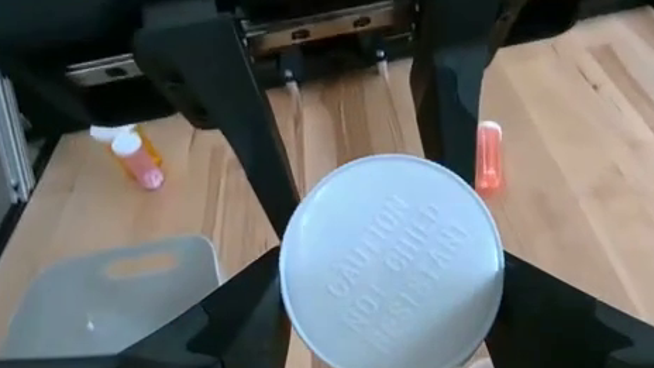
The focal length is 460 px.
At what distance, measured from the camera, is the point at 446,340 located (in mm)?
85

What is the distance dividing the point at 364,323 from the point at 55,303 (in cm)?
30.9

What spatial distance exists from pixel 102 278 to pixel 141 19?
0.255m

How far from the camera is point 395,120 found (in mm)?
466

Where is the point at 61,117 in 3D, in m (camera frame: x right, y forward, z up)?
(-0.325, 0.571, 0.081)

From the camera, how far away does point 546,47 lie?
1.601 feet

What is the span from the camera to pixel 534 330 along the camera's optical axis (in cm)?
7.4

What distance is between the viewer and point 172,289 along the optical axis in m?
0.339

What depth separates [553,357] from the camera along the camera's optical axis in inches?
2.71

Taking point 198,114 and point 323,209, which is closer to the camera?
point 323,209

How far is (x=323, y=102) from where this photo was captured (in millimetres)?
512

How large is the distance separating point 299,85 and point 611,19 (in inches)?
14.21

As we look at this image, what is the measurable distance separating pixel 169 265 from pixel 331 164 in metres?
0.182

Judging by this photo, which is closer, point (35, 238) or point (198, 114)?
point (198, 114)

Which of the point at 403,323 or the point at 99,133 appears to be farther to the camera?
the point at 99,133

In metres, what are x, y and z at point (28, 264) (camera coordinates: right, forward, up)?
(-0.286, 0.448, -0.077)

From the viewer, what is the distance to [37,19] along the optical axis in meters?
0.123

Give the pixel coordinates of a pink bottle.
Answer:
[486, 157]
